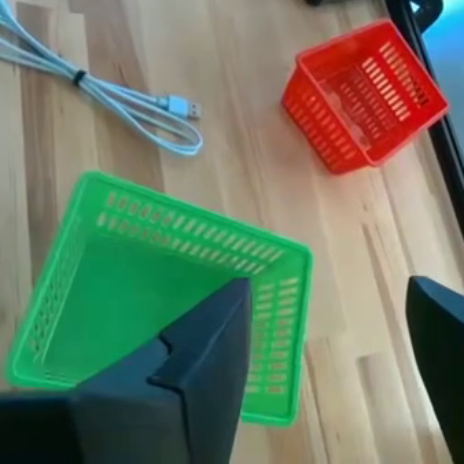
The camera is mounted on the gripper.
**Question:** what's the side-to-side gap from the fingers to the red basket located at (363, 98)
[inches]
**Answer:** 2.5 right

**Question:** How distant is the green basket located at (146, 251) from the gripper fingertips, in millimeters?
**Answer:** 217

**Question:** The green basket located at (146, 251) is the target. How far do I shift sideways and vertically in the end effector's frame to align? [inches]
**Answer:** 4.3 left and 2.7 down

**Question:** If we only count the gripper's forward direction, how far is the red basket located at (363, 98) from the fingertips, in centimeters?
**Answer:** 39.4

